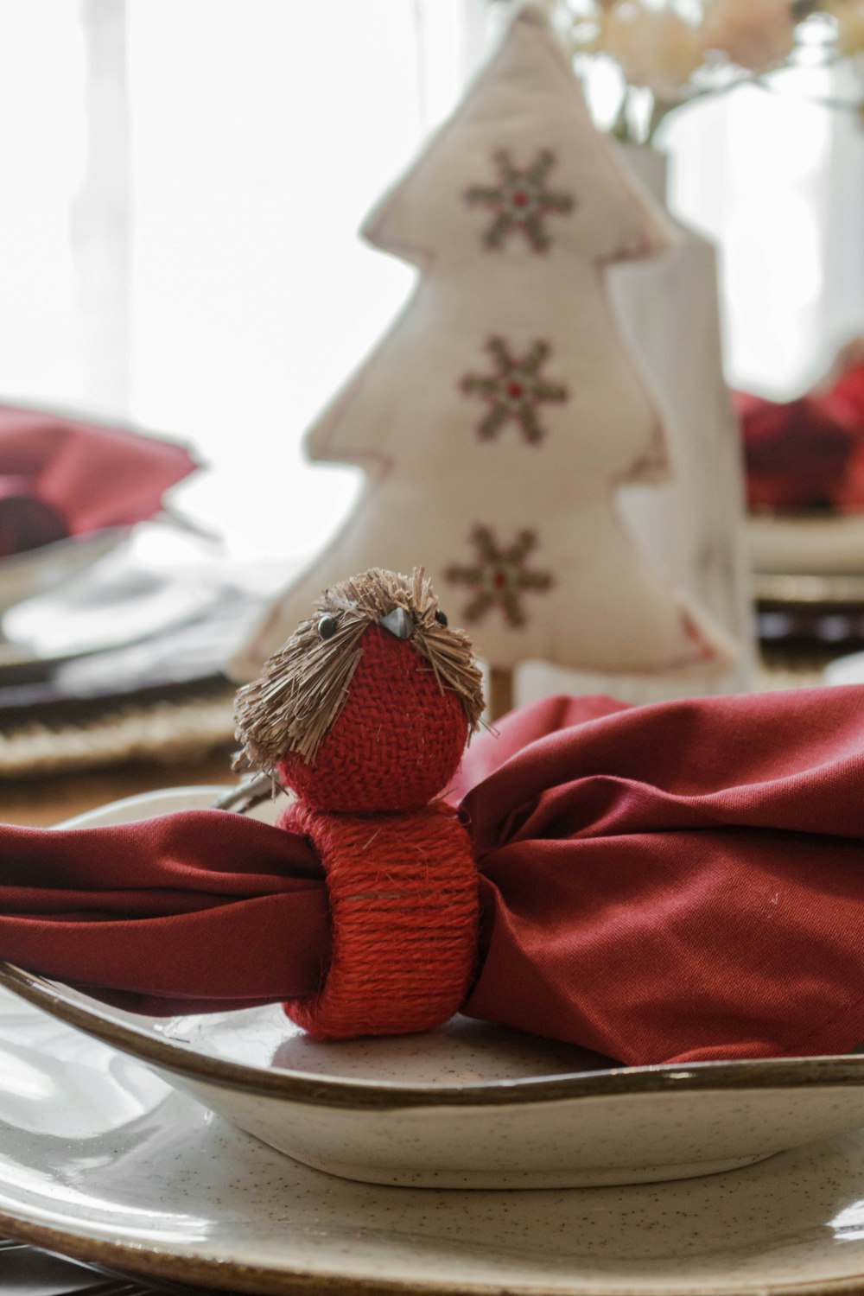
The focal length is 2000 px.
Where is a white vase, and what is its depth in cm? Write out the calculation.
Location: (697, 458)
Edges: (662, 158), (677, 695)
Apparent size = sqrt((677 - 662)**2 + (695 - 158)**2) = 537 px
Physical size ~ 21.9 cm
Distance from the camera = focal length * physical size / apparent size = 2000 * 21.9 / 537 = 81.6 cm
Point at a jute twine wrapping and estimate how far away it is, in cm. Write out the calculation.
Location: (391, 920)
Edges: (384, 1034), (399, 814)
Apparent size = sqrt((399 - 384)**2 + (1034 - 814)**2) = 221 px
Physical size ~ 4.2 cm
Distance from the camera = focal length * physical size / apparent size = 2000 * 4.2 / 221 = 38.0 cm
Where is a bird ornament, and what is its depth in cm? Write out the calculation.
Location: (378, 795)
Edges: (355, 577), (398, 1032)
Apparent size = sqrt((398 - 355)**2 + (1032 - 577)**2) = 457 px
Physical size ~ 8.7 cm
Distance from the camera = focal length * physical size / apparent size = 2000 * 8.7 / 457 = 38.1 cm
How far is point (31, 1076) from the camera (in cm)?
39.1
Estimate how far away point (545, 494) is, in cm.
68.1
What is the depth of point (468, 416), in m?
0.68
